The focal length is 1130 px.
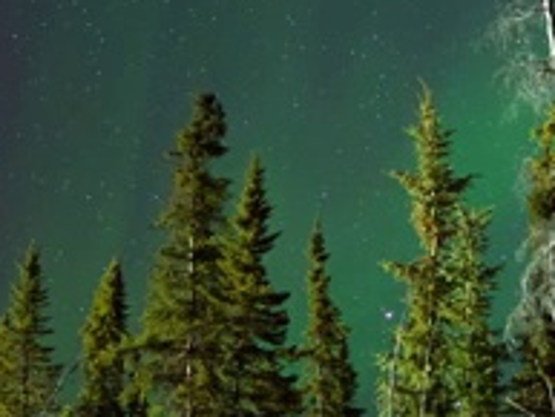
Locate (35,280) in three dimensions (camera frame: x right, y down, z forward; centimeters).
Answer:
(-961, 290, 4481)

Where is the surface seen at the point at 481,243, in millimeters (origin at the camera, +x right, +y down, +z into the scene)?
(5414, 935, 29789)

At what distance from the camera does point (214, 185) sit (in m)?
30.4

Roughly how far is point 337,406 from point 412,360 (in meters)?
13.3

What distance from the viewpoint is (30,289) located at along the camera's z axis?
146 ft

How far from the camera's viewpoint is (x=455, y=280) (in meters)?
25.9

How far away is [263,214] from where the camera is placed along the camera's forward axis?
3255cm

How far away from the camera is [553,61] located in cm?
1404

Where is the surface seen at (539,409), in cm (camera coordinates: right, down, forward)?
(866, 667, 3684)

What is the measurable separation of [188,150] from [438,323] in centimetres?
899

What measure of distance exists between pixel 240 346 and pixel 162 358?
6.86ft

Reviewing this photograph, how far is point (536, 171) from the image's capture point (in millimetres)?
13677

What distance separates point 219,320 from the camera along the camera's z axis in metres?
29.5

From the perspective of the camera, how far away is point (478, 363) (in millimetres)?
27913

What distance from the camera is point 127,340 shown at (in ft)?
94.3

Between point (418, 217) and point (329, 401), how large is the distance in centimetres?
1347

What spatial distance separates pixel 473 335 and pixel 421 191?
477 cm

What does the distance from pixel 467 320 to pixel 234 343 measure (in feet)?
21.2
